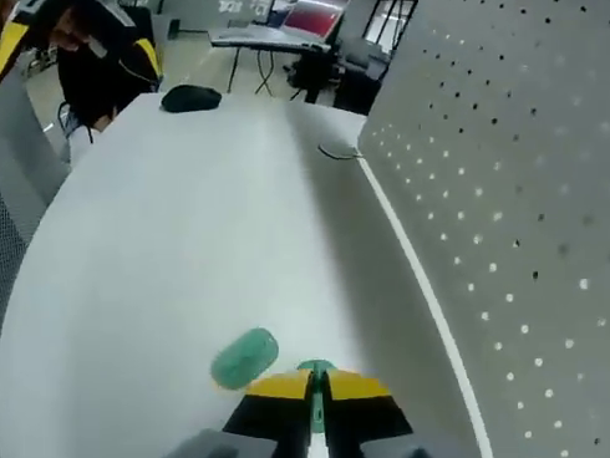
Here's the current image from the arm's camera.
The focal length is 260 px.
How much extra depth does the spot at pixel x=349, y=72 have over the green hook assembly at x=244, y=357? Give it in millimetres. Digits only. 2110
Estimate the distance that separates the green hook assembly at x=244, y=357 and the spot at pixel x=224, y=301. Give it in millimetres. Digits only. 44
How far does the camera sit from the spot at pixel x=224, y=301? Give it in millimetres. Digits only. 170
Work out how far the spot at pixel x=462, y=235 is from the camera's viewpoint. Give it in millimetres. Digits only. 182
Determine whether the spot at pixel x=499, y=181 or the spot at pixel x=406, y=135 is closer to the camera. spot at pixel x=499, y=181
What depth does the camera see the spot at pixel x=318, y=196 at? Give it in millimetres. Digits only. 279
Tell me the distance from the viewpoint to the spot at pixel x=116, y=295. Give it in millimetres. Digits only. 148
